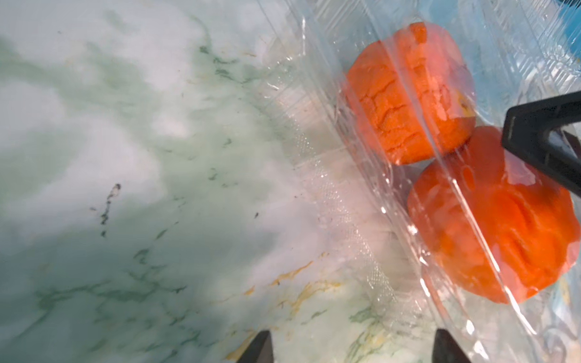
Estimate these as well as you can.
Is pixel 404,289 nearer to the point the photo was taken from than pixel 144,274? Return a boolean.
=> False
Please tell me the depth of pixel 143,176 as seen from the camera.
=> 117 mm
So how far away from us is pixel 237,268 in this picture?
=> 126 mm
how about pixel 550,239, is it farther than 230 mm from the camera
Return a boolean.
=> False
